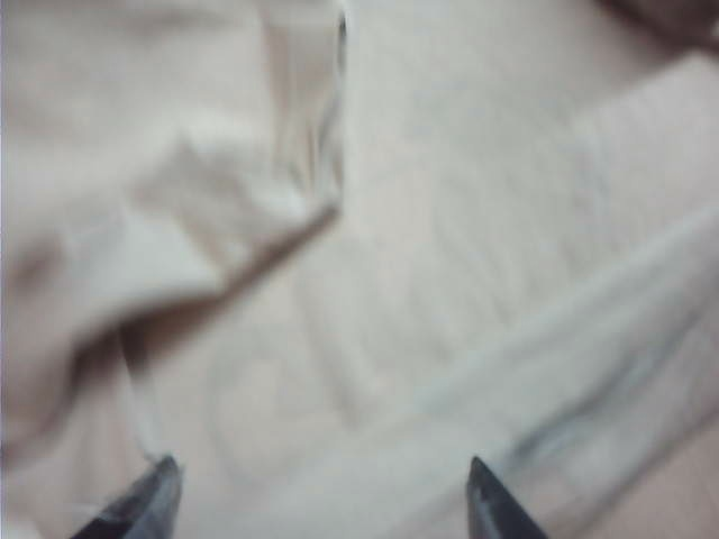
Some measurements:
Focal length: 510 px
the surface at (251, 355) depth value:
20.9cm.
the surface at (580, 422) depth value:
25.5cm.
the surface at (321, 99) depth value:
23.9cm.
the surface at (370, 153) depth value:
24.2cm.
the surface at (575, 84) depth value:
29.2cm.
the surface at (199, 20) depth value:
22.5cm.
